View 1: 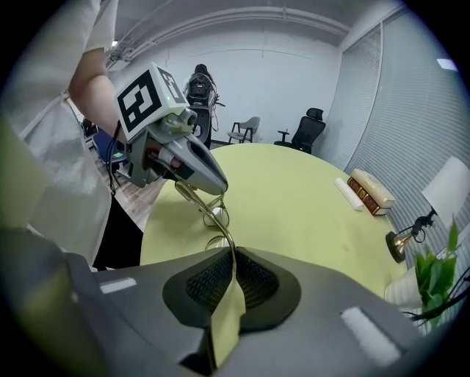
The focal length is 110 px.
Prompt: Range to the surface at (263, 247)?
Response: 183 mm

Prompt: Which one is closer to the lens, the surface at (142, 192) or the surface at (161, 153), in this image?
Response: the surface at (161, 153)

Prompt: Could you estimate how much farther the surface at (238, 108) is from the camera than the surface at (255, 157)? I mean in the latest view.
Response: 1575 mm

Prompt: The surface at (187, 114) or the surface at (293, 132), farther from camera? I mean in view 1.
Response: the surface at (293, 132)

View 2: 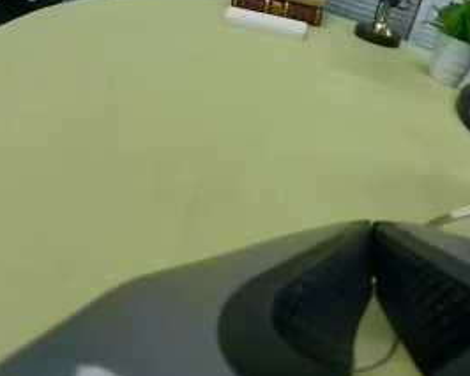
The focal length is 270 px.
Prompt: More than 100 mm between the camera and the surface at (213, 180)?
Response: yes

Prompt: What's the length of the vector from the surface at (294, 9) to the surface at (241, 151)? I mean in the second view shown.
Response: 470 mm

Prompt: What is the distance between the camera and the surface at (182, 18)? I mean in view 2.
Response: 492 mm

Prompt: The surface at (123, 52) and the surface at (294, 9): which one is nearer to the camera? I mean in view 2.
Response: the surface at (123, 52)

